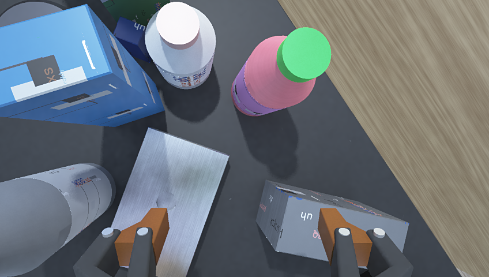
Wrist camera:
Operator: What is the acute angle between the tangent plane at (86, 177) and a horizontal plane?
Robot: Approx. 90°
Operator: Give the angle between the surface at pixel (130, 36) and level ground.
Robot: Approx. 0°
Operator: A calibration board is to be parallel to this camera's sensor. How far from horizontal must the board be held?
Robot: Approx. 9°
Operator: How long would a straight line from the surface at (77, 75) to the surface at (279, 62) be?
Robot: Approx. 10.8 centimetres
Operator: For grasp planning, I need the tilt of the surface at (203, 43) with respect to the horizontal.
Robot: Approx. 56°
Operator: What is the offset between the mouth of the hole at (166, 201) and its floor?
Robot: Approx. 0.5 centimetres
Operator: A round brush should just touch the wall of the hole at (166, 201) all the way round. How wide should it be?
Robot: Approx. 2.0 centimetres
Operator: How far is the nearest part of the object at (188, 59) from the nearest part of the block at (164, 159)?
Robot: Approx. 5.0 centimetres
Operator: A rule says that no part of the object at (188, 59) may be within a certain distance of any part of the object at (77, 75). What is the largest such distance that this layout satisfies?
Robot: Approx. 1.1 centimetres
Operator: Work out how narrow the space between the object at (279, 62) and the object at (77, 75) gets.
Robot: Approx. 7.4 centimetres
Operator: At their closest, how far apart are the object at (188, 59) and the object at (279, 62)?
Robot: Approx. 2.7 centimetres
